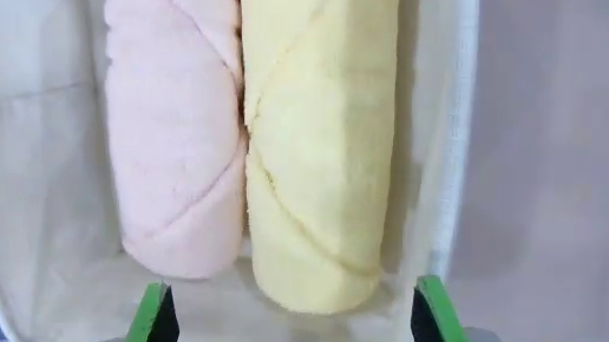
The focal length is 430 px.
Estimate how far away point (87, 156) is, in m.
0.27
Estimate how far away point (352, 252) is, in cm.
22.0
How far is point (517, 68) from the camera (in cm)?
23.9
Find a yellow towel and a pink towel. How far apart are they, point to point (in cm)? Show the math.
Yellow towel: pixel (318, 106), depth: about 19.4 cm
Pink towel: pixel (177, 96), depth: about 20.9 cm
Difference across the image: about 7.0 cm
Depth difference = 20.9 - 19.4 = 1.5 cm
Distance = sqrt(difference across the image^2 + depth difference^2) = sqrt(7.0^2 + 1.5^2) = 7.2 cm
